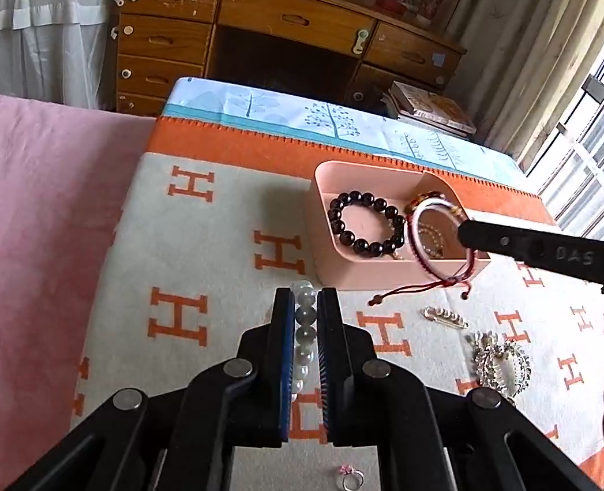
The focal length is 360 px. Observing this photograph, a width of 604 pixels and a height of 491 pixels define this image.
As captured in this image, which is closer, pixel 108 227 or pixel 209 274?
pixel 209 274

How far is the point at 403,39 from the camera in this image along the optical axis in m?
0.977

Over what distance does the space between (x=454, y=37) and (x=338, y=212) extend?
3.824ft

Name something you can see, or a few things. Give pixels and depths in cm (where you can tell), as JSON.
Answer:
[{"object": "white pearl bracelet", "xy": [305, 327]}, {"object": "pearl pin", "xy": [446, 317], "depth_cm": 32.9}, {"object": "ring", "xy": [350, 479]}, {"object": "silver leaf hair comb", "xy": [501, 365], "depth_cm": 30.9}, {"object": "red cord bracelet", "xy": [434, 241]}]

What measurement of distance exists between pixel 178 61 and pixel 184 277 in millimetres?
1033

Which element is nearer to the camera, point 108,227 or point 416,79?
point 108,227

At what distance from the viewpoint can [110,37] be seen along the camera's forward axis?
996 mm

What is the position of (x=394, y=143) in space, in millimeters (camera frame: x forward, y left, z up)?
(516, -142, 153)

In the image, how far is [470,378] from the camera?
0.293 m

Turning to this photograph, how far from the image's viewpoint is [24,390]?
27.0 centimetres

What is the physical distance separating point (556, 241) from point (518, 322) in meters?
0.283

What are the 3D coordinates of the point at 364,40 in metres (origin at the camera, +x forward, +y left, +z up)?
(0.988, -0.203, 0.649)

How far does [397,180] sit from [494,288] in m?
0.176

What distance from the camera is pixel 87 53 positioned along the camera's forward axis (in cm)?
93.0

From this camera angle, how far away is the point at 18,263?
1.152 feet

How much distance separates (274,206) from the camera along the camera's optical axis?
14.22 inches

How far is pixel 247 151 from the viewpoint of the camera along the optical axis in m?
0.403

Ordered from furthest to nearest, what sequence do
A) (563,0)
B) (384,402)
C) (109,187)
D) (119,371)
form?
(563,0) → (109,187) → (119,371) → (384,402)
